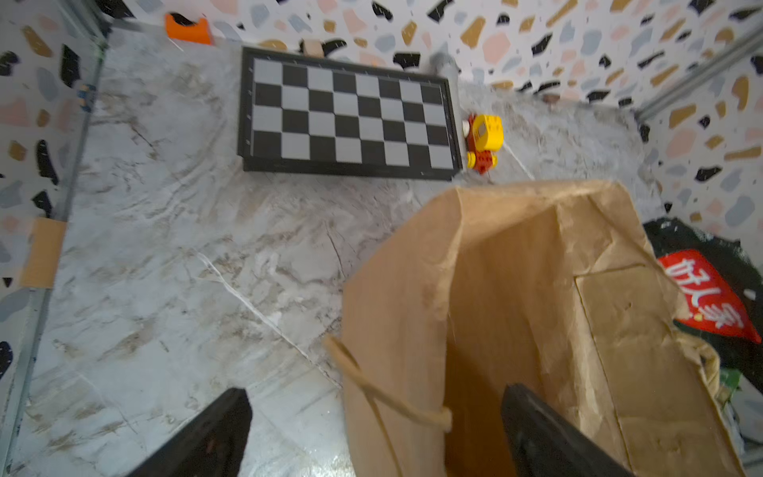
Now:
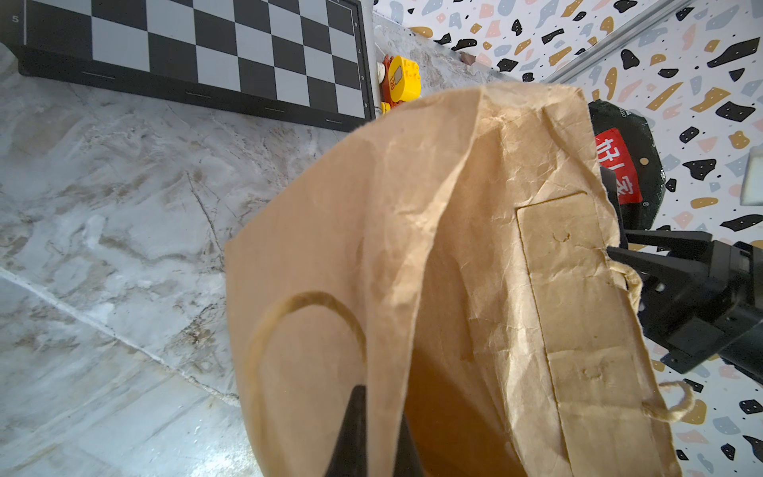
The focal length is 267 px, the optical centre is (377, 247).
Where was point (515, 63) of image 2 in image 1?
[607, 92]
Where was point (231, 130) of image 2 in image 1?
[352, 190]
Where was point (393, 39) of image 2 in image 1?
[476, 98]
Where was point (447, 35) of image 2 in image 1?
[528, 83]
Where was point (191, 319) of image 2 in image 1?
[325, 328]
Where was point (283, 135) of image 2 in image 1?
[388, 188]
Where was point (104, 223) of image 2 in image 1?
[278, 258]
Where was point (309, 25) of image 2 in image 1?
[408, 106]
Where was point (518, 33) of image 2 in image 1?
[607, 66]
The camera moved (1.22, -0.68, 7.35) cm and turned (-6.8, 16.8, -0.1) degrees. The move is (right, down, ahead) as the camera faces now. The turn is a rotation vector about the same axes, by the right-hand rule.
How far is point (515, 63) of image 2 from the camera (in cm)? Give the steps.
In image 1: (607, 92)
Lens distortion: small, but non-square pixels can throw off triangulation
Depth by eye ≈ 66.4 cm
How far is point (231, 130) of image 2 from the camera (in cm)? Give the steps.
In image 1: (352, 190)
Lens distortion: small, but non-square pixels can throw off triangulation
Depth by eye ≈ 32.3 cm
